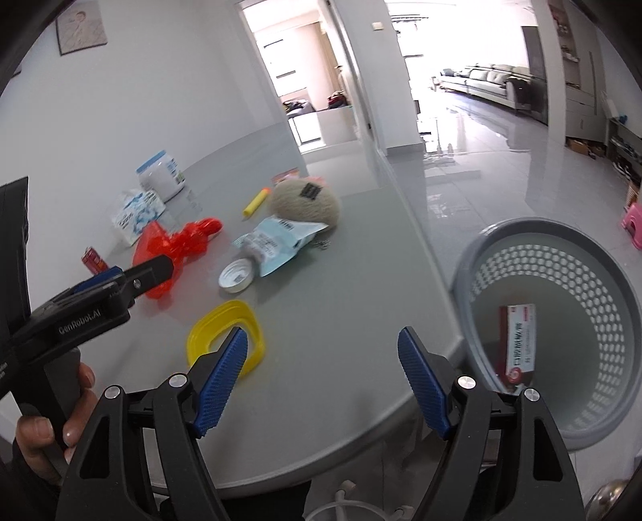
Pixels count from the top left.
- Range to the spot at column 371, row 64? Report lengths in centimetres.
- The distance between the lens and the spot at column 371, row 64 is 152.9 cm.
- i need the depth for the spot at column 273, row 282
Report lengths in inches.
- From the viewpoint of this photo, the spot at column 273, row 282 is 9.7 in away.
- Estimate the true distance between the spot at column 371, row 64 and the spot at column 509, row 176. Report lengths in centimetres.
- The distance from the spot at column 371, row 64 to the spot at column 509, row 176 is 150.0 cm.
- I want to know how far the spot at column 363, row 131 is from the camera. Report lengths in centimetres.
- Measured from the camera, the spot at column 363, row 131 is 53.4 cm away.
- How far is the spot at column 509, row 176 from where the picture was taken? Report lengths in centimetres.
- In this image, the depth of the spot at column 509, row 176 is roughly 145.8 cm.
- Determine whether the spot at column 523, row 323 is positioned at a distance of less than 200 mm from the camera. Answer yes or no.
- No.
